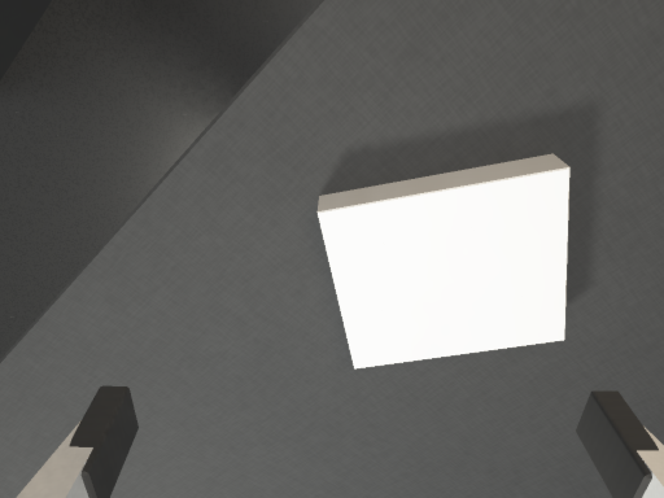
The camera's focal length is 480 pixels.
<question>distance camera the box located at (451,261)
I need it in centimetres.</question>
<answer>Around 29.1 centimetres.</answer>
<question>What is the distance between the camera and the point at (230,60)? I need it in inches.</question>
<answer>The depth is 35.3 inches.</answer>
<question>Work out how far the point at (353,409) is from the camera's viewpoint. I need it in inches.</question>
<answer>The point at (353,409) sits about 15.3 inches away.</answer>
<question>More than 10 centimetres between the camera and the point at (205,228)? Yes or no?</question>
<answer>Yes.</answer>
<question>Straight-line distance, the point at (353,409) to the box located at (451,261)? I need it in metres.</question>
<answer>Estimated: 0.164 metres.</answer>
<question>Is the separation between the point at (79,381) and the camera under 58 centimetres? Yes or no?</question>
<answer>Yes.</answer>
